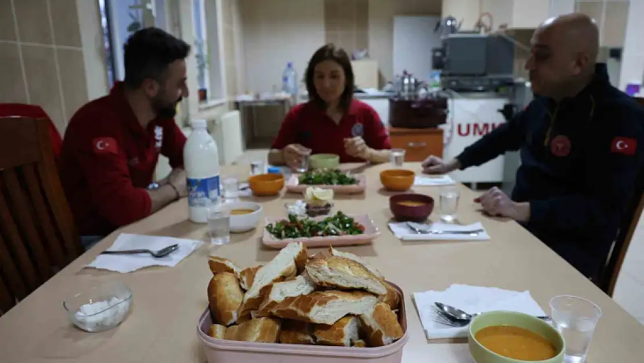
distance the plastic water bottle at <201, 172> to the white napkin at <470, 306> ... 81 centimeters
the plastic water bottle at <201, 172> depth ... 154 centimeters
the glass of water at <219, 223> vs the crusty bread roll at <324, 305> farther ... The glass of water
